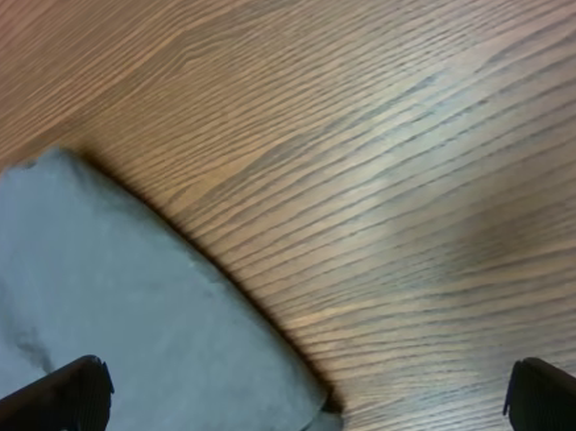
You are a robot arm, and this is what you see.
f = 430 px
- Compute the lateral displacement of the grey cloth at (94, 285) from the center of the fingertips. Answer in m.
- 0.175 m to the left
